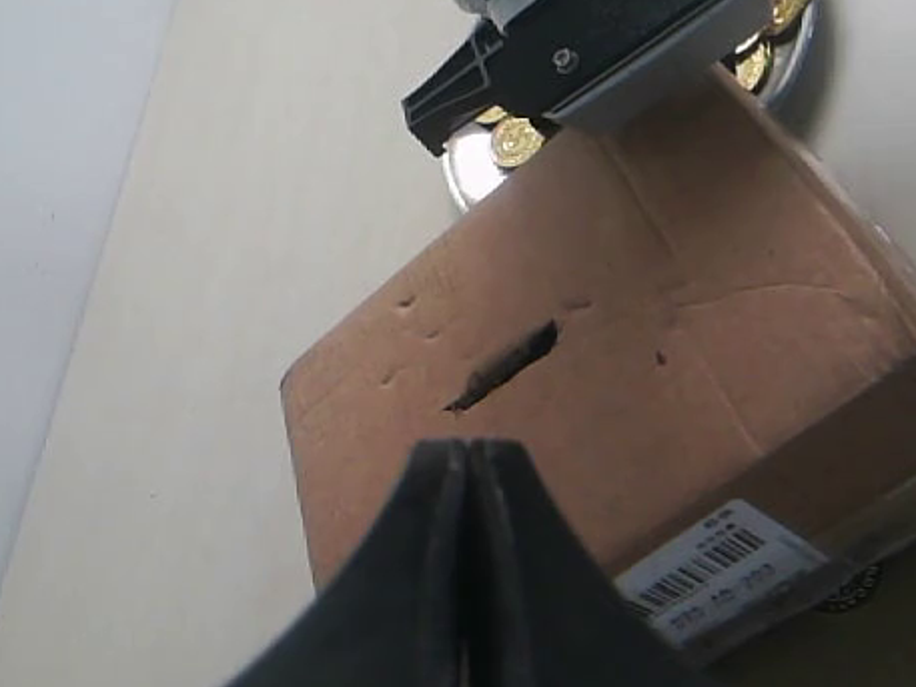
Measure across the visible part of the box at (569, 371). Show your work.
Physical size ≈ 15.5 cm
Opposite edges: (450, 231), (778, 618)
Apparent size = √((778 - 450)² + (618 - 231)²) = 507 px
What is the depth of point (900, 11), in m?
0.381
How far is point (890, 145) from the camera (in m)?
0.361
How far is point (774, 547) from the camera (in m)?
0.258
